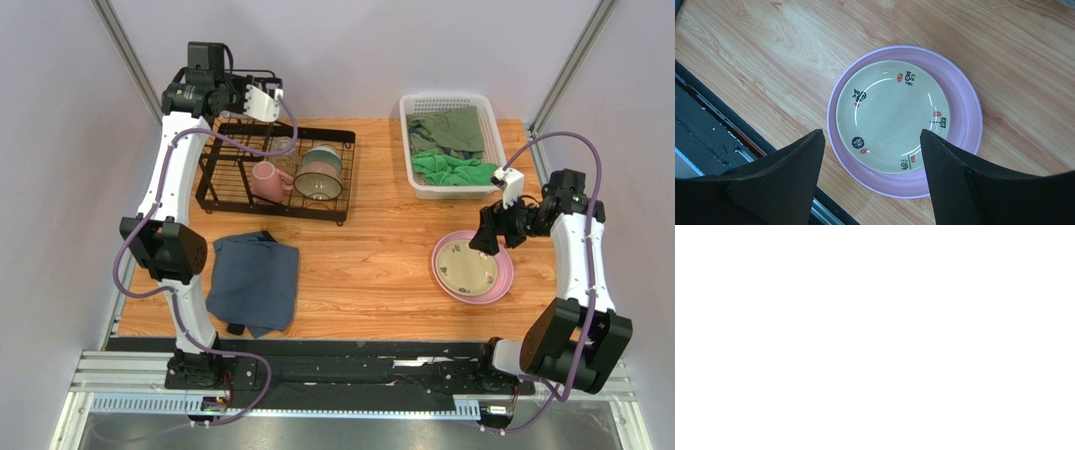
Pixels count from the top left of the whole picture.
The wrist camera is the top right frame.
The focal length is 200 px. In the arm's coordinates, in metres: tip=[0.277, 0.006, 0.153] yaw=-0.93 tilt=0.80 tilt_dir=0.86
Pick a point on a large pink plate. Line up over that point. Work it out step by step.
Large pink plate: at (969, 136)
Going straight down, the gripper lands at: (894, 113)
Error right in the image ≈ 0.094 m
Error up in the image ≈ -0.026 m
Image right, in the arm's axes = (cos(yaw), sin(yaw)) = (cos(-0.93), sin(-0.93)) = (0.598, -0.802)
Image up, in the arm's axes = (-sin(yaw), cos(yaw)) = (0.802, 0.598)
Move = error right × image right + error up × image up = 0.094 × (0.598, -0.802) + (-0.026) × (0.802, 0.598) = (0.035, -0.091) m
Goal = tip + move = (0.277, 0.006) + (0.035, -0.091) = (0.312, -0.085) m
Distance to move = √(0.035² + (-0.091)²) = 0.097 m
Lined up before moving (within 0.02 m)? 0.097 ≥ 0.02, so no
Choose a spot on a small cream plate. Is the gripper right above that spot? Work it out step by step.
Small cream plate: at (890, 108)
Going straight down, the gripper lands at: (894, 113)
Error right in the image ≈ -0.005 m
Error up in the image ≈ 0.007 m
Image right, in the arm's axes = (cos(yaw), sin(yaw)) = (cos(-0.93), sin(-0.93)) = (0.598, -0.802)
Image up, in the arm's axes = (-sin(yaw), cos(yaw)) = (0.802, 0.598)
Move = error right × image right + error up × image up = -0.005 × (0.598, -0.802) + 0.007 × (0.802, 0.598) = (0.003, 0.008) m
Goal = tip + move = (0.277, 0.006) + (0.003, 0.008) = (0.280, 0.014) m
Distance to move = √(0.003² + 0.008²) = 0.009 m
Lined up (within 0.02 m)? 0.009 < 0.02, so yes
